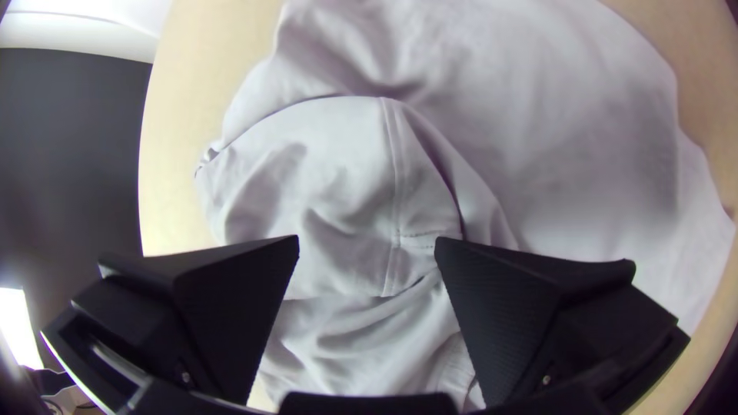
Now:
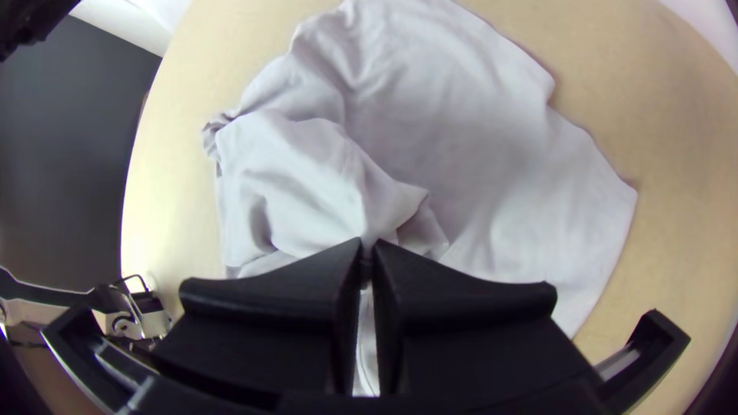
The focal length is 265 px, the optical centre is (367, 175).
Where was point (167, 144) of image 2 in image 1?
[168, 178]
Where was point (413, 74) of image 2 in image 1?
[480, 64]
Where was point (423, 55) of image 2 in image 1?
[491, 30]
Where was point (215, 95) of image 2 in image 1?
[204, 117]
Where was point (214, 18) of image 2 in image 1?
[193, 21]
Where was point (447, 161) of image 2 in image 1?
[549, 207]
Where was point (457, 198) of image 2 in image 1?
hidden
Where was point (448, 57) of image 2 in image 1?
[530, 31]
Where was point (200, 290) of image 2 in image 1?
on the gripper
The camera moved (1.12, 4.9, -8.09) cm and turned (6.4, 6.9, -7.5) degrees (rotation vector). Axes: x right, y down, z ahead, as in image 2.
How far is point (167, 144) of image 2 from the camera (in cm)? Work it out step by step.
Match in image 1: (168, 178)
Lens distortion: too large to triangulate
Depth ≈ 34.9 cm
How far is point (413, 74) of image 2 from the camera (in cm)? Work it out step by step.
Match in image 1: (480, 64)
Lens distortion: too large to triangulate
Depth ≈ 21.2 cm
